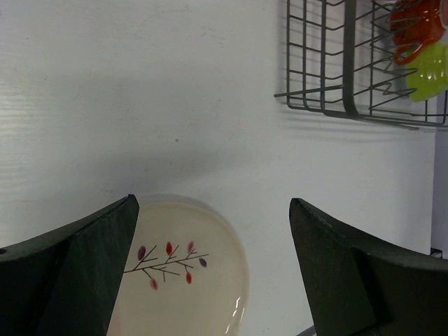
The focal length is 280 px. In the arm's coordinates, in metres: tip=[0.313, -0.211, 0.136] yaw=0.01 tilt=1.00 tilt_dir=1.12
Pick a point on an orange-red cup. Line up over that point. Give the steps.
Orange-red cup: at (418, 21)
Where the gripper would land: (142, 186)
Error right in the picture ≈ 0.363 m
Error up in the picture ≈ 0.223 m
Picture right, in the arm's axes = (cos(yaw), sin(yaw)) = (cos(0.01), sin(0.01)) = (1.000, 0.010)
Picture up, in the arm's axes = (-sin(yaw), cos(yaw)) = (-0.010, 1.000)
Move = error right * picture right + error up * picture up = 0.363 * (1.000, 0.010) + 0.223 * (-0.010, 1.000) = (0.361, 0.227) m
Goal = tip + move = (0.313, -0.211) + (0.361, 0.227) = (0.674, 0.016) m
Length of the move = sqrt(0.361^2 + 0.227^2) = 0.426 m
Lined up to begin with (within 0.02 m)? 0.426 >= 0.02, so no
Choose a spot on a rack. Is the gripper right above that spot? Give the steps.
Rack: at (344, 55)
Where the gripper would land: (142, 186)
Error right in the picture ≈ 0.142 m
Error up in the picture ≈ 0.116 m
Picture right, in the arm's axes = (cos(yaw), sin(yaw)) = (cos(0.01), sin(0.01)) = (1.000, 0.010)
Picture up, in the arm's axes = (-sin(yaw), cos(yaw)) = (-0.010, 1.000)
Move = error right * picture right + error up * picture up = 0.142 * (1.000, 0.010) + 0.116 * (-0.010, 1.000) = (0.141, 0.117) m
Goal = tip + move = (0.313, -0.211) + (0.141, 0.117) = (0.454, -0.094) m
Length of the move = sqrt(0.141^2 + 0.117^2) = 0.183 m
Lined up (within 0.02 m)? 0.183 >= 0.02, so no
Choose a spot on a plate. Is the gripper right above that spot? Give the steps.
Plate: at (184, 287)
Where the gripper would land: (142, 186)
Error right in the picture ≈ 0.042 m
Error up in the picture ≈ -0.102 m
Picture right, in the arm's axes = (cos(yaw), sin(yaw)) = (cos(0.01), sin(0.01)) = (1.000, 0.010)
Picture up, in the arm's axes = (-sin(yaw), cos(yaw)) = (-0.010, 1.000)
Move = error right * picture right + error up * picture up = 0.042 * (1.000, 0.010) + (-0.102) * (-0.010, 1.000) = (0.043, -0.102) m
Goal = tip + move = (0.313, -0.211) + (0.043, -0.102) = (0.356, -0.313) m
Length of the move = sqrt(0.043^2 + (-0.102)^2) = 0.111 m
Lined up (within 0.02 m)? 0.111 >= 0.02, so no
